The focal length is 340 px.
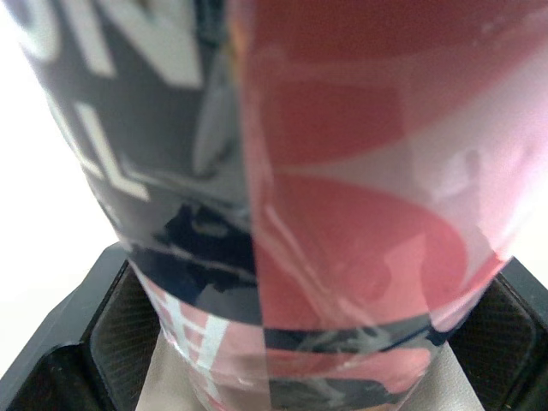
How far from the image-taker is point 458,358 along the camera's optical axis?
72mm

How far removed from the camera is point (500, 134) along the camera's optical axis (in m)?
0.040

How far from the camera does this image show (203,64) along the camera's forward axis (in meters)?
0.035

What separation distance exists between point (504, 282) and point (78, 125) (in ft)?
0.248

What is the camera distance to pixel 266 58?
0.034 metres

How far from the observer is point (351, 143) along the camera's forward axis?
38 millimetres

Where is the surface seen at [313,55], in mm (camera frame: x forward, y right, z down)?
(34, 4, -15)

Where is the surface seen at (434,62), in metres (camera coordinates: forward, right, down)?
(0.035, 0.017, -0.015)

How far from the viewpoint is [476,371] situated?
0.218 ft

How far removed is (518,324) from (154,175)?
64 mm

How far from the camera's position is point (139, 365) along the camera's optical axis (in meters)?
0.069

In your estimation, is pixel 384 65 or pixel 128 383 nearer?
pixel 384 65

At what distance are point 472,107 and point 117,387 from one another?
0.072 metres

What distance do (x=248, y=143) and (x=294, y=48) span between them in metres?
0.011

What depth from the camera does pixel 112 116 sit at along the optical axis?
0.040 m

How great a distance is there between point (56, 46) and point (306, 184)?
0.109 feet

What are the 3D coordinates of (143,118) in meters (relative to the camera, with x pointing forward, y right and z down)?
(0.039, -0.015, -0.010)

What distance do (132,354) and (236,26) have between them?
0.205 feet

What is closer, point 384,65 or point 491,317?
point 384,65

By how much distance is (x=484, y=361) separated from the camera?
65mm

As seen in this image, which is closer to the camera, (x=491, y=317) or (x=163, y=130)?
(x=163, y=130)
